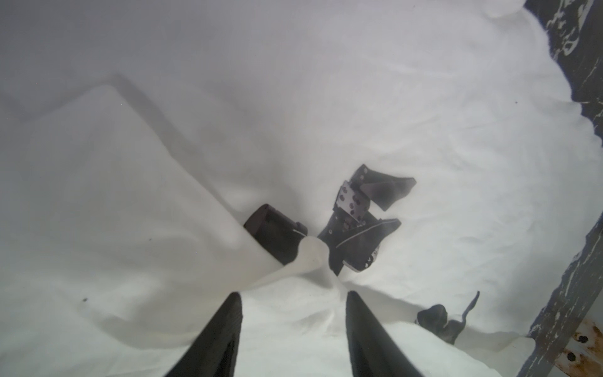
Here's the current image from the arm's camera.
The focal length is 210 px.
From the viewpoint of this photo, pixel (x=66, y=357) is 10.1 cm away.
Between pixel (x=256, y=212) and pixel (x=259, y=56), the lens is nearest to pixel (x=259, y=56).
The depth of pixel (x=524, y=179) is 21.1 cm.
The distance from pixel (x=140, y=28) to pixel (x=66, y=357) is 14.5 cm.
When pixel (x=140, y=28) and pixel (x=294, y=180) are compared by distance to the camera, the closer is pixel (x=140, y=28).
The estimated depth of pixel (x=90, y=234) from the camera is 9.5 cm.
